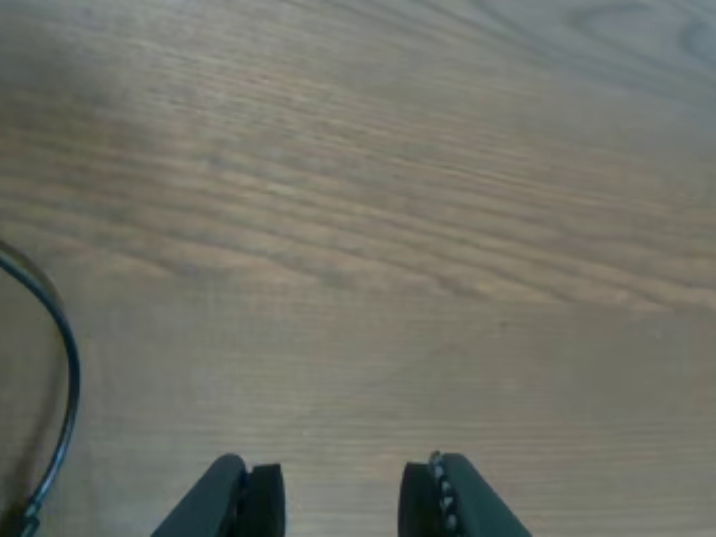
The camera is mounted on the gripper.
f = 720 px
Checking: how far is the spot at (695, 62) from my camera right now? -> Its depth is about 65.7cm.
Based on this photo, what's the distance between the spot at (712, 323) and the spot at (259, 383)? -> About 37.5cm.
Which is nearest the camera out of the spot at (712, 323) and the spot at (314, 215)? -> The spot at (314, 215), by the look of it.
